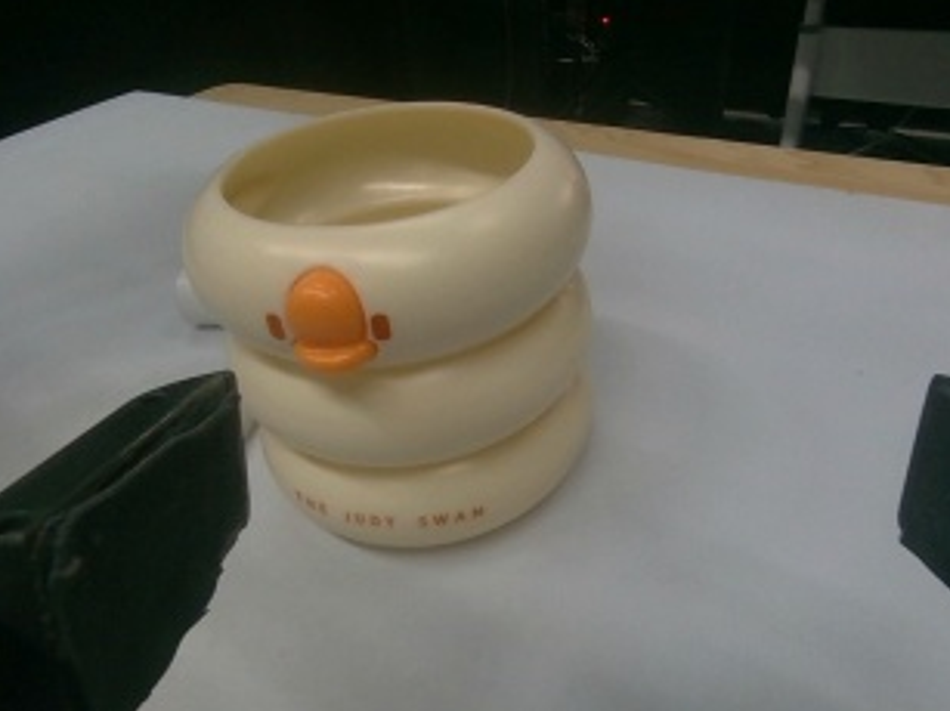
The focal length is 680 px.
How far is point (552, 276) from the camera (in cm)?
15.3
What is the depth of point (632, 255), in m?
0.311
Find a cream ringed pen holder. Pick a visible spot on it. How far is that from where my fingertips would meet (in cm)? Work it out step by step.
Where the fingertips would meet: pixel (556, 400), depth ≈ 11.2 cm
Cream ringed pen holder: pixel (388, 230), depth ≈ 13.6 cm
Forward = object depth − fingertip depth = 13.6 − 11.2 = 2.4 cm
Right of the fingertips ≈ -3.2 cm
Down from the fingertips ≈ -3.3 cm
Straight-line distance = √(forward² + right² + down²) = √(2.4² + (-3.2)² + (-3.3)²) = 5.2 cm
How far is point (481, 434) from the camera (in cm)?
16.3
